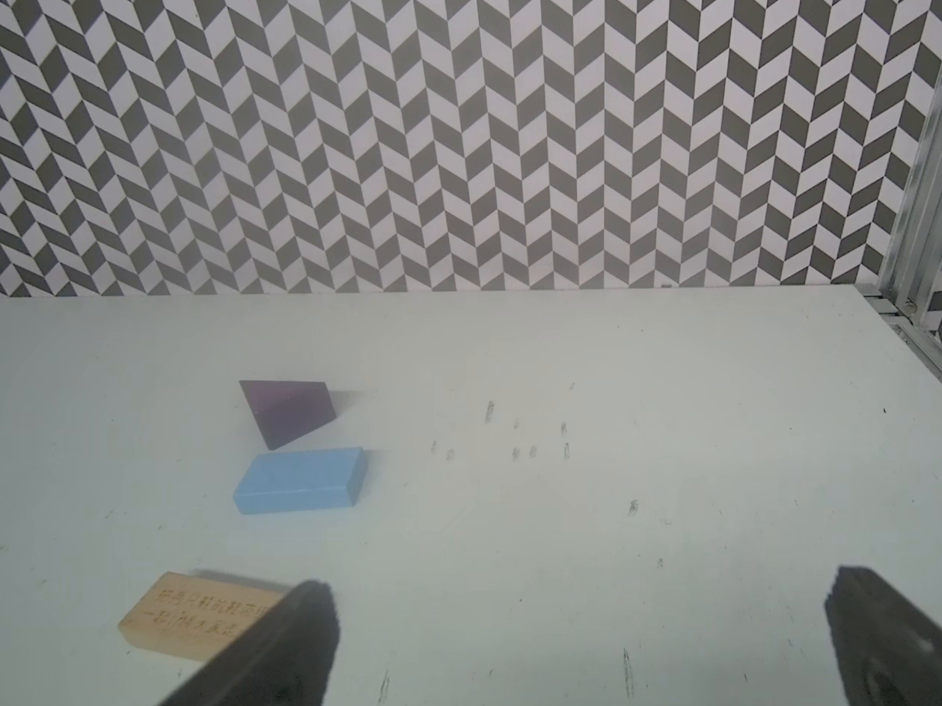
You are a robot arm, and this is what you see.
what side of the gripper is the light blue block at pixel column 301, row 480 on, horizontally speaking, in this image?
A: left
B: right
A
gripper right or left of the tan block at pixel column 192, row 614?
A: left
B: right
B
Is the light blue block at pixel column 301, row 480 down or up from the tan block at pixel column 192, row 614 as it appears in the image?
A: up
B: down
A
